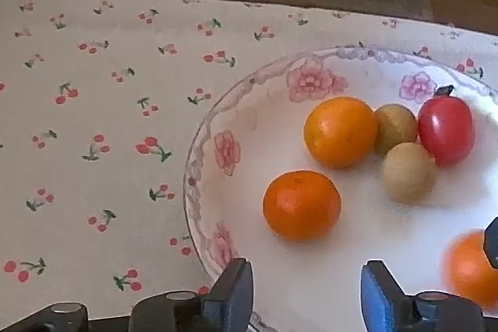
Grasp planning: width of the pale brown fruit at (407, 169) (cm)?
Around 2.7cm across.
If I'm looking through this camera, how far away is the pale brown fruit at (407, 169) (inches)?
9.5in from the camera.
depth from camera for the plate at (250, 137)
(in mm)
Approximately 253mm.
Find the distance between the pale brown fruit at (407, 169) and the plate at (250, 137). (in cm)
My estimate is 7.6cm.
